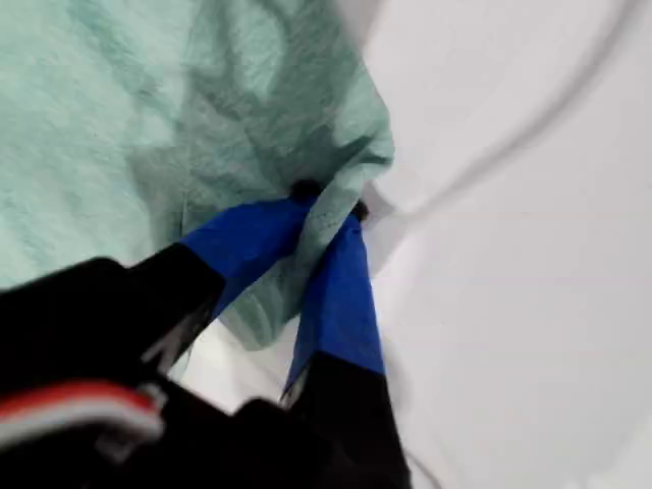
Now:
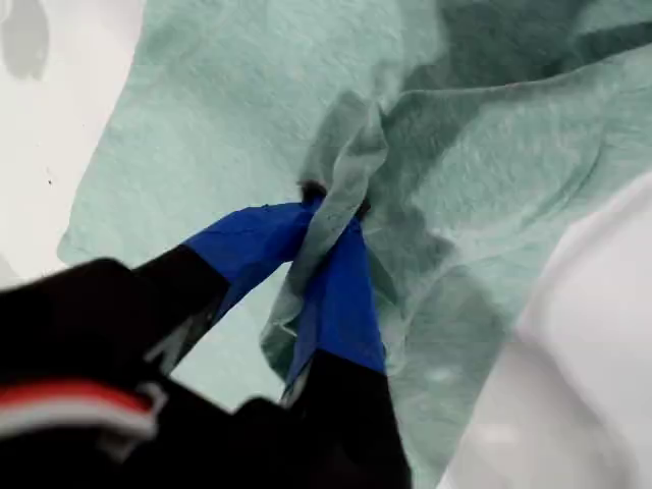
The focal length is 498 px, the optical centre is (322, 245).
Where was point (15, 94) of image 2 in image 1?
out of view
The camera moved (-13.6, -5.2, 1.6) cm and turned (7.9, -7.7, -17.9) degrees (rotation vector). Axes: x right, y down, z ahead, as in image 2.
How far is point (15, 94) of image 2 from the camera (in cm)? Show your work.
Same point in image 1: out of view, so can't triangulate
Depth: about 34.9 cm
